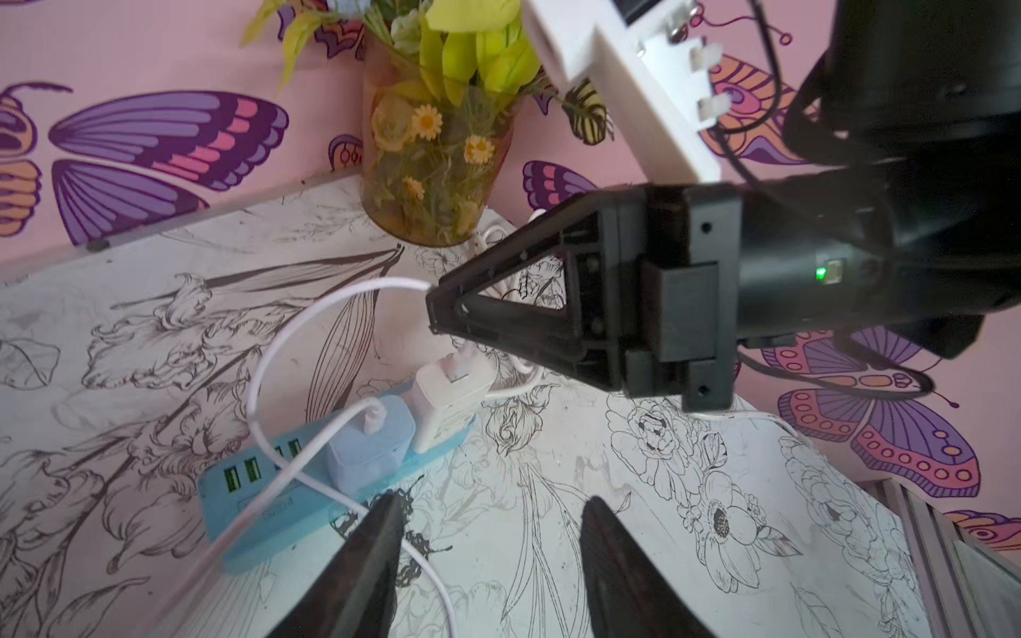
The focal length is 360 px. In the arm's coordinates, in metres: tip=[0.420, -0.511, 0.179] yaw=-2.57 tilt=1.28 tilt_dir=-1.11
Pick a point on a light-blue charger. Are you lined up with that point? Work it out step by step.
Light-blue charger: at (367, 447)
Where the gripper would land, going straight down: (400, 615)
Error right in the image ≈ -0.037 m
Error up in the image ≈ 0.053 m
Image right, in the arm's axes = (cos(yaw), sin(yaw)) = (cos(-2.57), sin(-2.57)) = (-0.841, -0.541)
Image up, in the arm's axes = (-sin(yaw), cos(yaw)) = (0.541, -0.841)
Move = error right * image right + error up * image up = -0.037 * (-0.841, -0.541) + 0.053 * (0.541, -0.841) = (0.060, -0.025) m
Target = tip + move = (0.420, -0.511) + (0.060, -0.025) = (0.480, -0.536) m
Length of the move = sqrt(0.060^2 + (-0.025)^2) = 0.065 m
Lined up (within 0.02 m)? 0.065 >= 0.02, so no
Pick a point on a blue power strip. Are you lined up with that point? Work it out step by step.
Blue power strip: at (279, 526)
Where the gripper would land, going straight down: (400, 615)
Error right in the image ≈ -0.071 m
Error up in the image ≈ 0.028 m
Image right, in the arm's axes = (cos(yaw), sin(yaw)) = (cos(-2.57), sin(-2.57)) = (-0.841, -0.541)
Image up, in the arm's axes = (-sin(yaw), cos(yaw)) = (0.541, -0.841)
Move = error right * image right + error up * image up = -0.071 * (-0.841, -0.541) + 0.028 * (0.541, -0.841) = (0.075, 0.015) m
Target = tip + move = (0.420, -0.511) + (0.075, 0.015) = (0.495, -0.496) m
Length of the move = sqrt(0.075^2 + 0.015^2) = 0.076 m
Lined up (within 0.02 m)? 0.076 >= 0.02, so no
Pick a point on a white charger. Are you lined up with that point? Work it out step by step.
White charger: at (447, 396)
Where the gripper would land, going straight down: (400, 615)
Error right in the image ≈ -0.002 m
Error up in the image ≈ 0.078 m
Image right, in the arm's axes = (cos(yaw), sin(yaw)) = (cos(-2.57), sin(-2.57)) = (-0.841, -0.541)
Image up, in the arm's axes = (-sin(yaw), cos(yaw)) = (0.541, -0.841)
Move = error right * image right + error up * image up = -0.002 * (-0.841, -0.541) + 0.078 * (0.541, -0.841) = (0.044, -0.065) m
Target = tip + move = (0.420, -0.511) + (0.044, -0.065) = (0.464, -0.576) m
Length of the move = sqrt(0.044^2 + (-0.065)^2) = 0.078 m
Lined up (within 0.02 m)? 0.078 >= 0.02, so no
